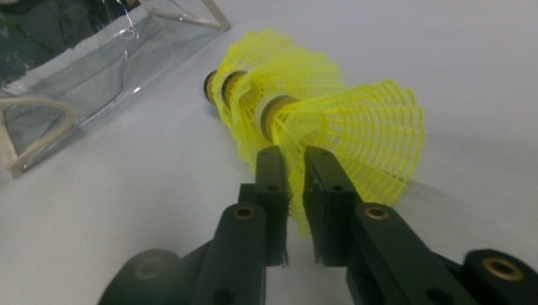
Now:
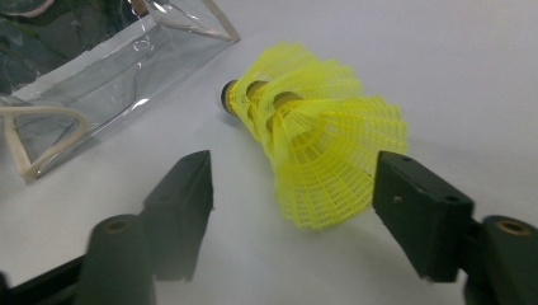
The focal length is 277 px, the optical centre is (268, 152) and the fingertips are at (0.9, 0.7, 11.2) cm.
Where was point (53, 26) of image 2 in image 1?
[33, 14]
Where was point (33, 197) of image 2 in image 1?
[20, 192]
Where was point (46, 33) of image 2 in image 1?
[26, 23]
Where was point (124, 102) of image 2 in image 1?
[112, 94]
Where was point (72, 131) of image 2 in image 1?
[60, 123]
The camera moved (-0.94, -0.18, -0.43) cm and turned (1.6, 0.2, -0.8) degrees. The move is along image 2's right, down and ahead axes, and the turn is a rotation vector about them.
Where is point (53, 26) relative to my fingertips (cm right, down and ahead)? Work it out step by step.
Same point in image 1: (33, 14)
Lens distortion: small
With the camera's turn undone = (33, 14) rotated by (-1.6, -0.2, 0.8) degrees = (36, 20)
Parallax in x = 36 - 53 = -17 px
Pixels from centre = 36 - 268 = -232 px
Depth = (focal length * move right - pixels from centre * move ahead) / parallax = (277 * (-0.94) - (-232) * (-0.43)) / (-17) = (-260.38 - 99.76) / (-17) = -360.14 / (-17) = 21.2 cm
Right of the camera ~ -16.6 cm
Down from the camera ~ -9.8 cm
From the fingertips = (right, down, depth) - fingertips = (-16.6, -9.8, 21.2) - (0.9, 0.7, 11.2) = (-17.5, -10.5, 10.0) cm
Is that point where the fingertips would close? no
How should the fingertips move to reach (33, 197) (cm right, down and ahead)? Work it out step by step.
Same point in image 1: (20, 192)
Lens distortion: small
With the camera's turn undone = (20, 192) rotated by (-1.6, -0.2, 0.8) degrees = (17, 197)
Parallax in x = 17 - 33 = -16 px
Pixels from centre = 17 - 268 = -251 px
Depth = (focal length * move right - pixels from centre * move ahead) / parallax = (277 * (-0.94) - (-251) * (-0.43)) / (-16) = (-260.38 - 107.93) / (-16) = -368.31 / (-16) = 23.0 cm
Right of the camera ~ -19.8 cm
Down from the camera ~ 3.8 cm
From the fingertips = (right, down, depth) - fingertips = (-19.8, 3.8, 23.0) - (0.9, 0.7, 11.2) = (-20.7, 3.1, 11.8) cm
Is that point where the fingertips would close? no
